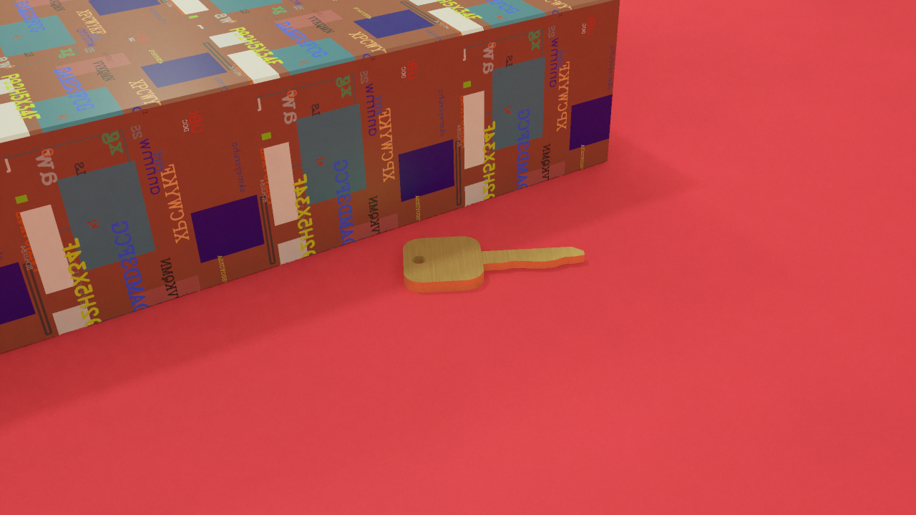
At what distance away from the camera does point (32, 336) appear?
0.247m

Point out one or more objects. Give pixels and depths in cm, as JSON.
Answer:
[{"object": "key", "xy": [470, 262], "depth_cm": 27.0}]

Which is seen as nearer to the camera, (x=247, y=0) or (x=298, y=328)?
(x=298, y=328)

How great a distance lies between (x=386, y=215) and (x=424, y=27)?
5.6cm

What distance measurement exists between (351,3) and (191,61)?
0.191 ft

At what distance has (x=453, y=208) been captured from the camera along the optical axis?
0.980ft

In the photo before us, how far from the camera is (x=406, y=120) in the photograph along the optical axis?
27.4 centimetres

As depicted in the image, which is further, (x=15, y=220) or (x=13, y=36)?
(x=13, y=36)

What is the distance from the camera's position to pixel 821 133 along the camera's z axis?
33.9 centimetres

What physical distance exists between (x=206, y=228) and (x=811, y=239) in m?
0.174

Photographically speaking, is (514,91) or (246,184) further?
(514,91)

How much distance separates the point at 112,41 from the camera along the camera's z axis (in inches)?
10.57

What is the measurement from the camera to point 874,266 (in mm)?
271

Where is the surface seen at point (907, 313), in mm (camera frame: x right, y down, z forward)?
(118, 15, 253)

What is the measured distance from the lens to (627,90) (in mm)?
372

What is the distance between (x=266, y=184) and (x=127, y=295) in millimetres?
47

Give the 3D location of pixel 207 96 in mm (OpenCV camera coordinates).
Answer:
(-63, -40, 239)

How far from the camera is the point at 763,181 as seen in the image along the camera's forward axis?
31.2cm
